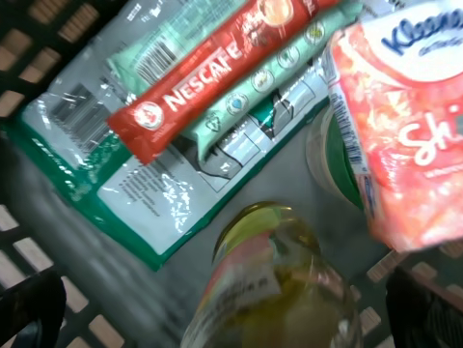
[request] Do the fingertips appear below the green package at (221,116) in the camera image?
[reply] yes
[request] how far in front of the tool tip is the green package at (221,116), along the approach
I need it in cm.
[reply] 9.5cm
